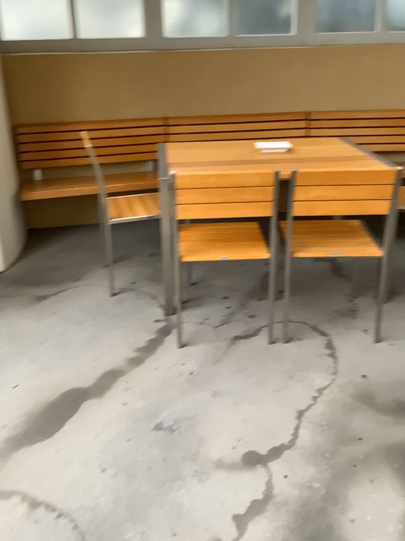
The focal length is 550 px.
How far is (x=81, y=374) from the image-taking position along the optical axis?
7.97 ft

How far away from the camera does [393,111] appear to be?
4.08 meters

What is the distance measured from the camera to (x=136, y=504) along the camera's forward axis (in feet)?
5.81

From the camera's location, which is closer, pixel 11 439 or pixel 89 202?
pixel 11 439

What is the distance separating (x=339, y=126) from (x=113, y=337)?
8.02ft

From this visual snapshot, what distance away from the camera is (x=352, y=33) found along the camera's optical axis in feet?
13.4

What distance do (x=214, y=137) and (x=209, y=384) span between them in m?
2.20

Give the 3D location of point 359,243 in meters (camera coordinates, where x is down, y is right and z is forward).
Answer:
(-0.13, 0.76, 2.63)

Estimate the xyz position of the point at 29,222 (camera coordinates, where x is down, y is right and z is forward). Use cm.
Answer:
(-35, -127, 407)

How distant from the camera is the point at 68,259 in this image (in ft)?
12.0

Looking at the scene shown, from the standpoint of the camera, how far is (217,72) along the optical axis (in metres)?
4.05

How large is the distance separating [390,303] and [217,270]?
3.27 ft

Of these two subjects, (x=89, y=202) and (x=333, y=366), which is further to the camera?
(x=89, y=202)

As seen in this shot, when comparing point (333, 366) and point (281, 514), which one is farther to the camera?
point (333, 366)

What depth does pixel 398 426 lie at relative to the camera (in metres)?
2.07

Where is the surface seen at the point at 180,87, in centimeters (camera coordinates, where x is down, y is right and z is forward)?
(-136, -16, 404)

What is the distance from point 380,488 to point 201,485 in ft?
1.89

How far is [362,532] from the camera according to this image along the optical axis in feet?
5.42

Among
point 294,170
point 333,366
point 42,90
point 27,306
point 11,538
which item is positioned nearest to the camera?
point 11,538

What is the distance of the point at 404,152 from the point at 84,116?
2.28 metres

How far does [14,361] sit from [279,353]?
47.5 inches

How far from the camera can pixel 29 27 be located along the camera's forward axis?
12.5ft

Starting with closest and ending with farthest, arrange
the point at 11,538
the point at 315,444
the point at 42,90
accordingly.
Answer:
the point at 11,538, the point at 315,444, the point at 42,90
